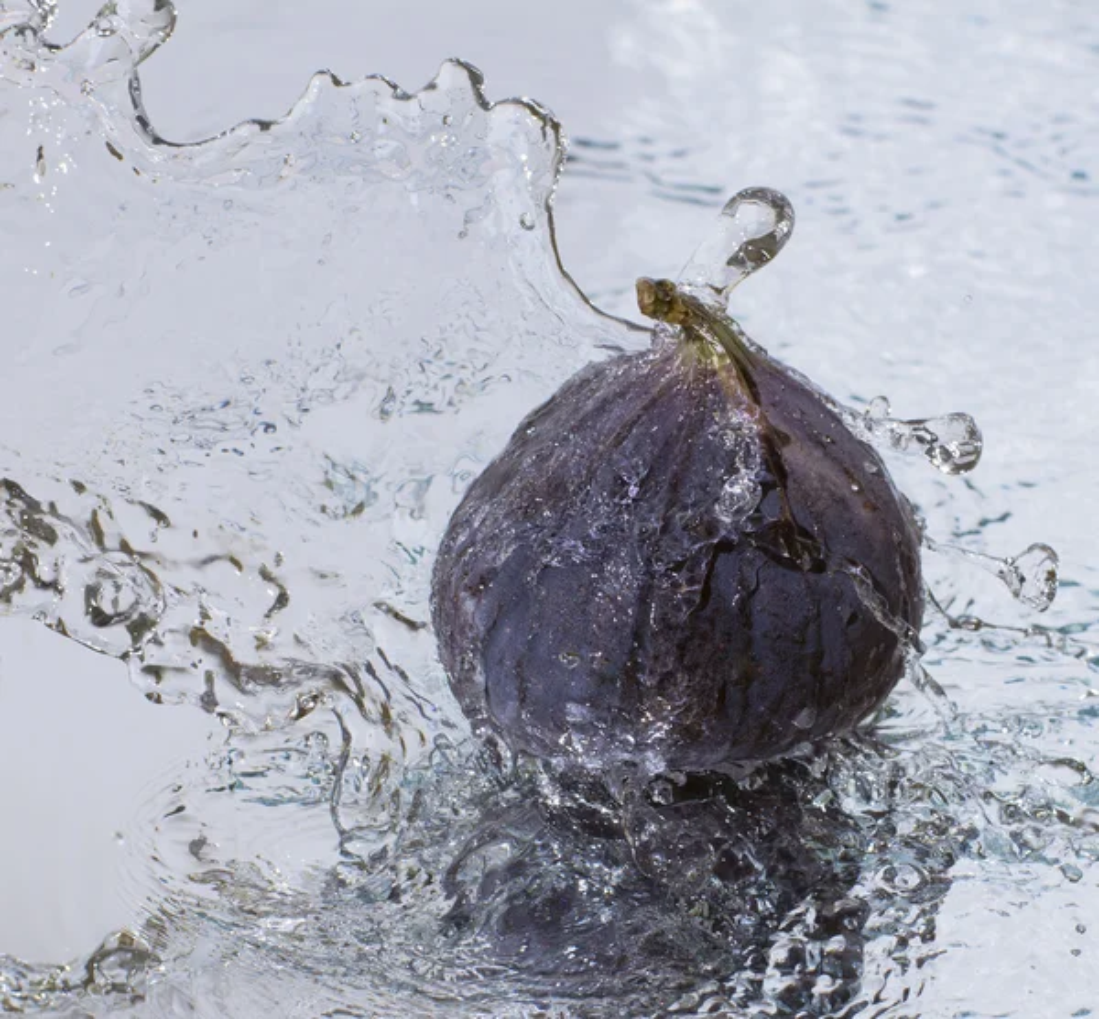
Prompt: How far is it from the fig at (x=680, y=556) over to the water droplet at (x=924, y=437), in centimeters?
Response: Roughly 5.1 centimeters in a straight line.

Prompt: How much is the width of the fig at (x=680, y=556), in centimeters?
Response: 4.7 centimeters or so.

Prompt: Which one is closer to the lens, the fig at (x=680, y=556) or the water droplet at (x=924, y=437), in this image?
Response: The fig is nearer the lens.

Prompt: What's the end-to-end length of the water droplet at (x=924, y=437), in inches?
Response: It's 0.6 inches long.

